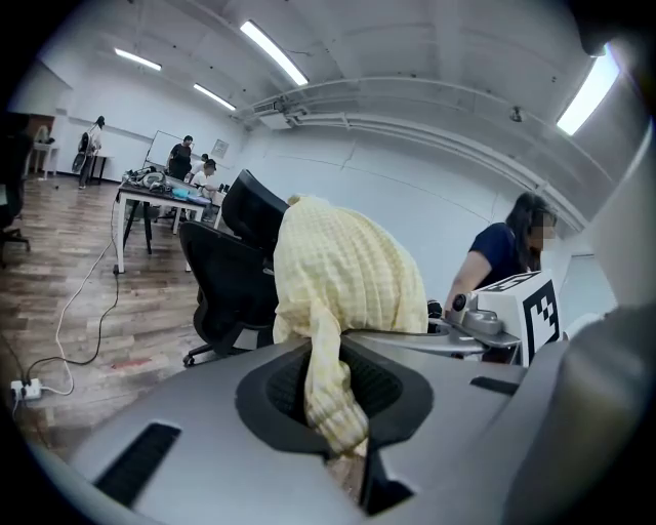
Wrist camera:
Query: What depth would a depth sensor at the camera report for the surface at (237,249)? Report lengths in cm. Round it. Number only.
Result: 29
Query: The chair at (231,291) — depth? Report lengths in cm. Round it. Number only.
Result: 43
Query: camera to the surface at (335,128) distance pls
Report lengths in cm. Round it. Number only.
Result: 252
